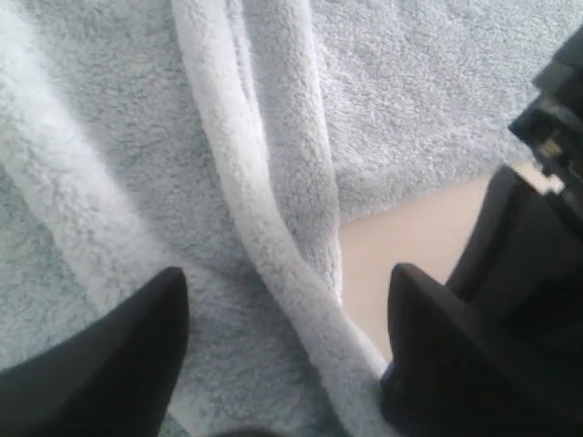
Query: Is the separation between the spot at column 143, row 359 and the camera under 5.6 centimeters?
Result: No
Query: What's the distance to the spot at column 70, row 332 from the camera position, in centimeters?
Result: Close to 13.7 centimeters.
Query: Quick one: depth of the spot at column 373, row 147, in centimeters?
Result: That's 18.7 centimeters.
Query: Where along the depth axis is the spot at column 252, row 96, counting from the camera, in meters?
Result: Maybe 0.163 meters.
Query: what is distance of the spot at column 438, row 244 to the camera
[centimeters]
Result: About 18.9 centimeters.
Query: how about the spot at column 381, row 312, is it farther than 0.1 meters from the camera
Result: Yes
